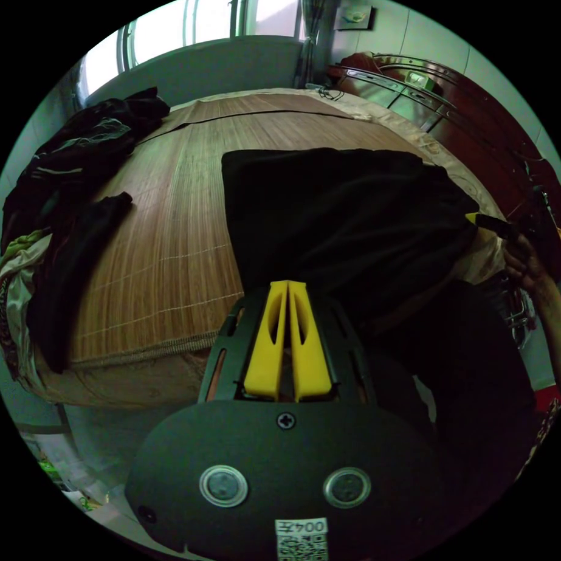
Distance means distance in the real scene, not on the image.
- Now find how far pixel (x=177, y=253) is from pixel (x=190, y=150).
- 42.7 cm
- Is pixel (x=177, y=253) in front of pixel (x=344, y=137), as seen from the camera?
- yes
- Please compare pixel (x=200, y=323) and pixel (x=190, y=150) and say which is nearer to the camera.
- pixel (x=200, y=323)
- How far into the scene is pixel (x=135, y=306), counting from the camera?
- 20.8 cm
